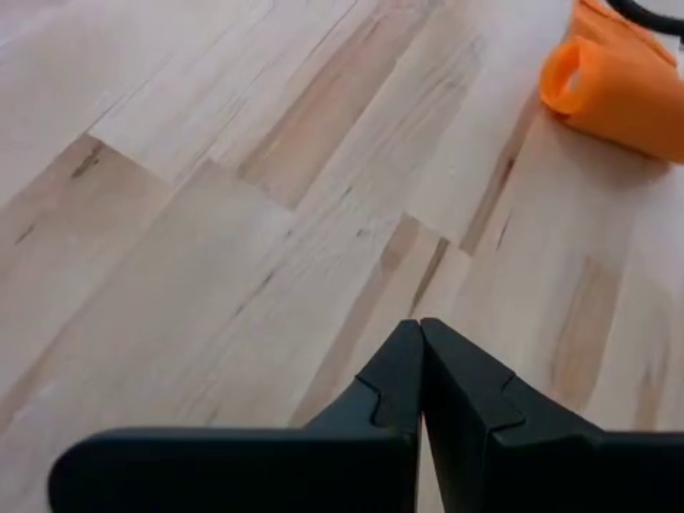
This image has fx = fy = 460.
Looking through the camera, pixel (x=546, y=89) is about 28 centimeters away.
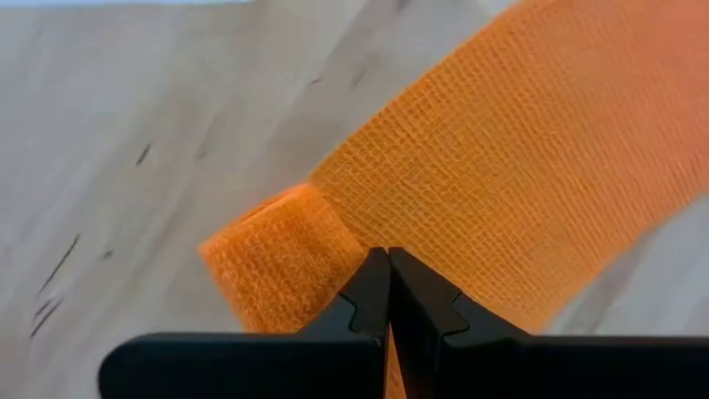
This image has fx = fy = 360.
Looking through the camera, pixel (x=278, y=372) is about 3 centimeters away.
